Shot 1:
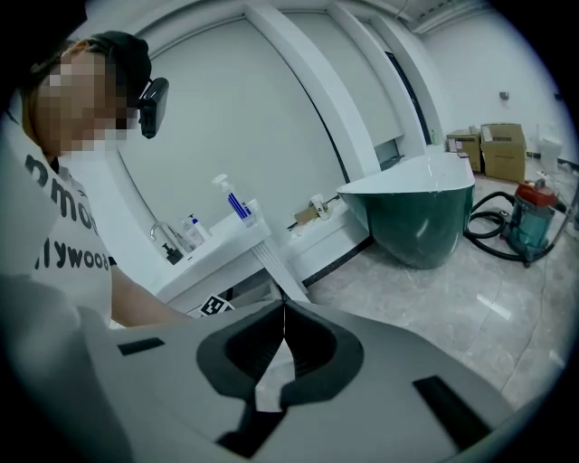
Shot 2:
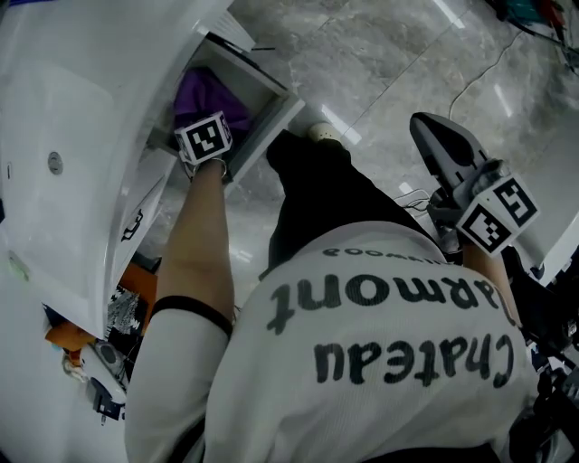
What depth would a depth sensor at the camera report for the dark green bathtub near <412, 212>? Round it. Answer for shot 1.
I'd estimate 15 inches.
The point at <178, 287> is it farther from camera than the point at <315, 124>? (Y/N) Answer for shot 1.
N
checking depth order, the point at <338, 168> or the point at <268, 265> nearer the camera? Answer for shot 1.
That would be the point at <268, 265>.
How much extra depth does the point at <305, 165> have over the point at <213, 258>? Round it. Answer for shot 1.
About 26 inches.
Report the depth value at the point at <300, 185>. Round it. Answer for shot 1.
Around 41 inches.
